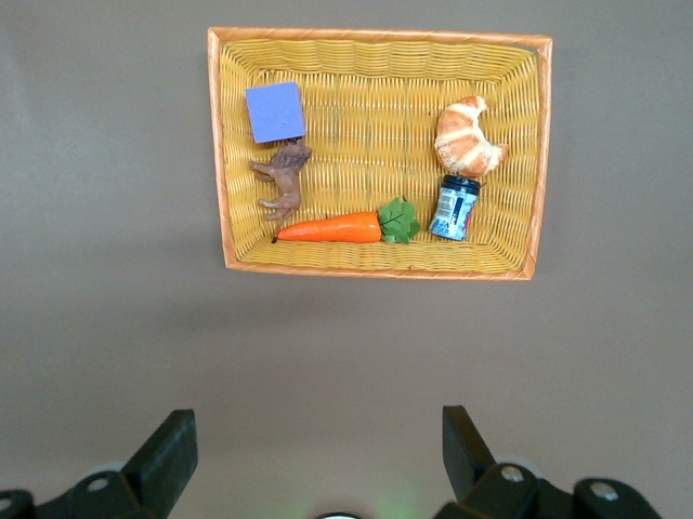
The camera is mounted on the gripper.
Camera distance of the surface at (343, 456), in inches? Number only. 25.3
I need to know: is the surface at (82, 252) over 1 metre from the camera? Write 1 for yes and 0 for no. 0
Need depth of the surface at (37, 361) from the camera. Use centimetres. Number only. 62.0
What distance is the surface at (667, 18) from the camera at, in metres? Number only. 0.519
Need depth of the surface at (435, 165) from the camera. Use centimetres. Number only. 55.6
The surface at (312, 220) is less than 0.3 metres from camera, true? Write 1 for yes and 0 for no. 0
